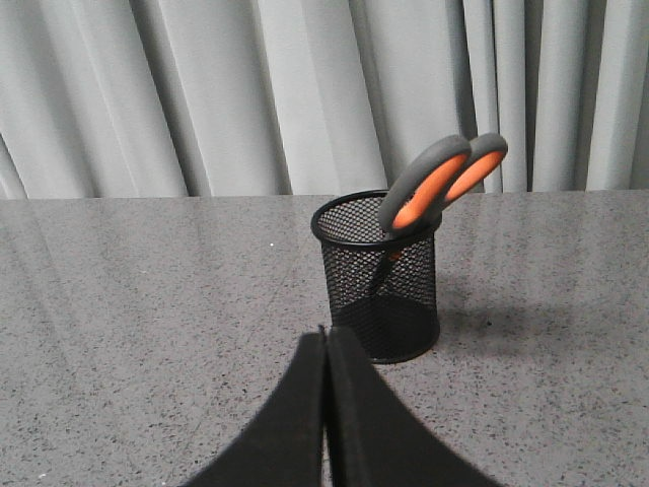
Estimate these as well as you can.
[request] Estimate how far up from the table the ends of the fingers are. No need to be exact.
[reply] 0.16 m.
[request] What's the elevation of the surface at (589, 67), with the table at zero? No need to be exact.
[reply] 0.13 m.
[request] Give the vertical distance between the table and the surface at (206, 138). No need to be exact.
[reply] 0.08 m.
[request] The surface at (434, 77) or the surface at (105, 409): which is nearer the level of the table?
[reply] The surface at (105, 409).
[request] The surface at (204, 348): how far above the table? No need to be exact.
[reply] 0.00 m.
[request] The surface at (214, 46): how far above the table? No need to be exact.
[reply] 0.19 m.
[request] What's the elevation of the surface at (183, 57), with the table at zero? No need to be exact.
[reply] 0.18 m.
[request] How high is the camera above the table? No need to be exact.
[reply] 0.23 m.
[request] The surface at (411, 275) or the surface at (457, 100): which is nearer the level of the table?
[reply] The surface at (411, 275).
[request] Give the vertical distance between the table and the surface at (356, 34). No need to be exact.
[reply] 0.18 m.
